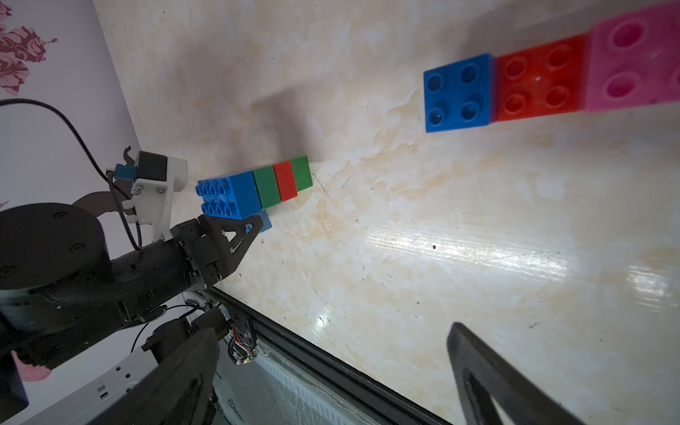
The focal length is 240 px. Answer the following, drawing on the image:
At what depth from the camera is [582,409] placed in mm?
166

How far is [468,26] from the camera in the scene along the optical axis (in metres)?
0.15

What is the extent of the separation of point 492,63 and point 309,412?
513mm

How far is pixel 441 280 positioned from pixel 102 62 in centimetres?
81.7

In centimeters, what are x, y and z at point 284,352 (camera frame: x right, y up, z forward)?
(-8.4, -24.1, 41.8)

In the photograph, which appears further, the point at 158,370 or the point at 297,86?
the point at 297,86

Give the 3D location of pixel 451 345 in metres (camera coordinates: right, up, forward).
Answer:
(0.048, -0.052, 0.095)

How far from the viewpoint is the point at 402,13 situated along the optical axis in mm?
166

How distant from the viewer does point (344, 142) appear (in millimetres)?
223

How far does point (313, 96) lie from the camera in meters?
0.23

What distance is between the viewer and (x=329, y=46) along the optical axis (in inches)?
8.10

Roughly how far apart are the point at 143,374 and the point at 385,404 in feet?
1.19

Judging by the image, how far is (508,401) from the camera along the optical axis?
0.214 feet

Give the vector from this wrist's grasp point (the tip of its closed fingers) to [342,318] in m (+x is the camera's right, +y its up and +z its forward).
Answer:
(0.012, -0.081, 0.202)

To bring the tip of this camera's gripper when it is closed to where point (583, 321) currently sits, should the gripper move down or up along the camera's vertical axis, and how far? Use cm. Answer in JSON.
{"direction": "down", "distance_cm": 1.8}

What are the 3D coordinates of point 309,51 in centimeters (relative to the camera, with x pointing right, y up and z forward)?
(-2.1, 13.2, 22.0)

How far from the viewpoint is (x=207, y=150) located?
15.26 inches

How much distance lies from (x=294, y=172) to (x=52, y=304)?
0.605 feet

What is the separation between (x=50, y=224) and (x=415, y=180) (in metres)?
0.25

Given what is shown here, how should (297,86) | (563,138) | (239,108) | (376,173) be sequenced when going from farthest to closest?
1. (239,108)
2. (297,86)
3. (376,173)
4. (563,138)

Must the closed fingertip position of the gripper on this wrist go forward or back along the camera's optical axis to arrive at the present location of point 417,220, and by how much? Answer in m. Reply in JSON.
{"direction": "forward", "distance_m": 0.106}

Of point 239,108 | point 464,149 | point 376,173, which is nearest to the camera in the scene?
point 464,149

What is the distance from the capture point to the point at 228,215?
0.631ft

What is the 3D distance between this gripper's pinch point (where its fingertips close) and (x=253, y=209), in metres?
0.12

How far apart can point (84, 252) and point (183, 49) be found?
31.2cm

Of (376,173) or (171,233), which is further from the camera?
(171,233)

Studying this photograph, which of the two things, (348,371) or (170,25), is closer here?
(348,371)
